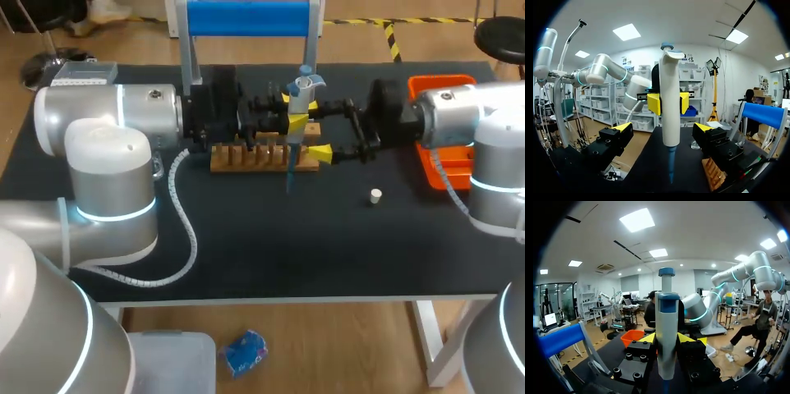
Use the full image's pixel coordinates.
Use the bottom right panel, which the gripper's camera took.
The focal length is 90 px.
- what is distance of pixel (620, 305) to the camera
Report lengths in feet. Tell me briefly.
- It's 9.2 ft away.
- the depth at pixel (720, 270) in feet? Tell me briefly.
- Around 15.3 ft.
- Please tell me the depth of pixel (735, 328) as seen from the camera. Report lengths in feet. Tell me briefly.
- Close to 6.1 ft.
- Less than 20 ft from the camera: is that where pixel (662, 254) is?
- yes
- What's the distance from my viewpoint to pixel (601, 254) in feet? Tell me briefly.
- Somewhere near 6.3 ft.
- So is pixel (654, 271) further from the camera than 30 ft, would you say?
- no
- So is pixel (677, 274) further from the camera than 8.1 ft, would you say?
- yes
